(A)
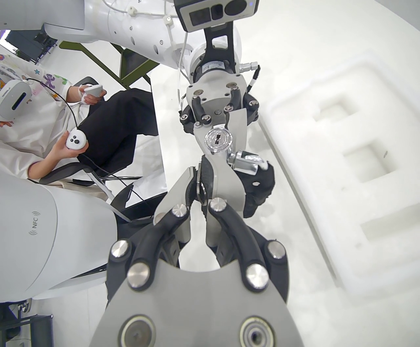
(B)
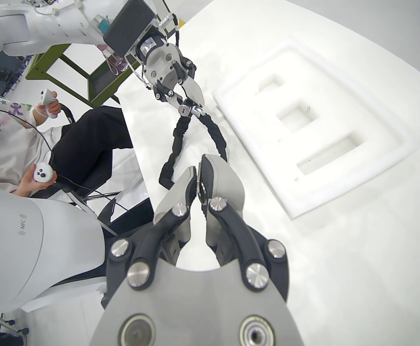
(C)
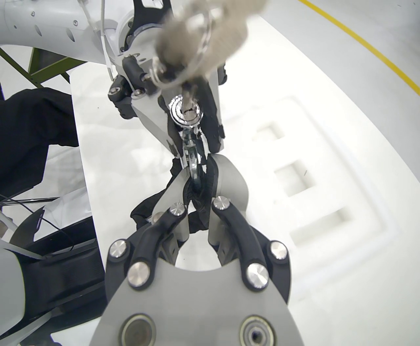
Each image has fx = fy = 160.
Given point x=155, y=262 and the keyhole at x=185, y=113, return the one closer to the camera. point x=155, y=262
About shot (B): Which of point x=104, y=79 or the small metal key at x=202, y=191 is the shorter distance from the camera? small metal key at x=202, y=191
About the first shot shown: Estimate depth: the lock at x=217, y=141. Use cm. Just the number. 14.6
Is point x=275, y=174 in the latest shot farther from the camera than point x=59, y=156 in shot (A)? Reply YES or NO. NO
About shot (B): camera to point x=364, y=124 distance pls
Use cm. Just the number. 22.3
